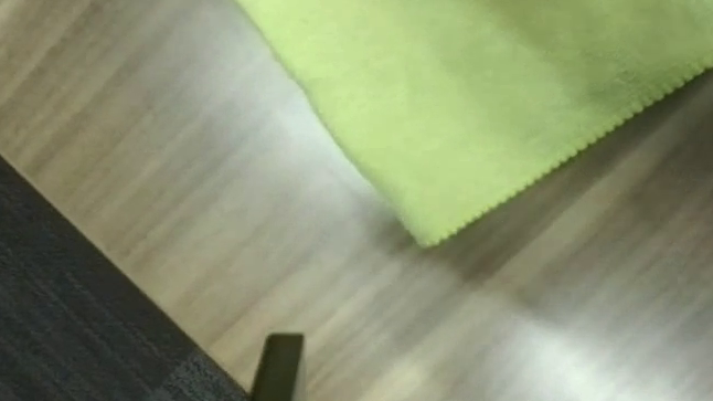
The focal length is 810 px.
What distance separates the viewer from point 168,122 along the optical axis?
0.842ft

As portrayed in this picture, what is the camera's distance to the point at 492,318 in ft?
0.808

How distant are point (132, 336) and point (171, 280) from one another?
0.860 metres

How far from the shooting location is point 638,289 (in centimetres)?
23.7

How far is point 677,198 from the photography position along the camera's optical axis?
0.232m

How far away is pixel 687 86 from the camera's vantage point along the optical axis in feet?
0.746

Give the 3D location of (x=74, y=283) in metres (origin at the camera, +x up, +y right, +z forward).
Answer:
(-0.111, -0.375, 1.081)

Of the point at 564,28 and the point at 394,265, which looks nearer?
the point at 564,28

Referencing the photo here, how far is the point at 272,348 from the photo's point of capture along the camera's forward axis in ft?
0.478

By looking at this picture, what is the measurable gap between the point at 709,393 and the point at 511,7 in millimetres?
128

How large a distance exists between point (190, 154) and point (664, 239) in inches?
5.75

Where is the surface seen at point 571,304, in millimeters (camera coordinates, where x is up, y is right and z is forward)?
(-31, 65, 241)

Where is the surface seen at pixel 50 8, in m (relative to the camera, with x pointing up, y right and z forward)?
(0.059, -0.095, 0.258)

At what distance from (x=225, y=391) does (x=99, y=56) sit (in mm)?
861

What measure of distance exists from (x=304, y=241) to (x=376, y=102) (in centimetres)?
5.1

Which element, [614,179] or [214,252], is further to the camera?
[214,252]

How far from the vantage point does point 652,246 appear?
0.235m

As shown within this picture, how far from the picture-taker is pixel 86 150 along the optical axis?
26.3cm

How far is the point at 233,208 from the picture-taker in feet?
0.842

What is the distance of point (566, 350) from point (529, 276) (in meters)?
0.026
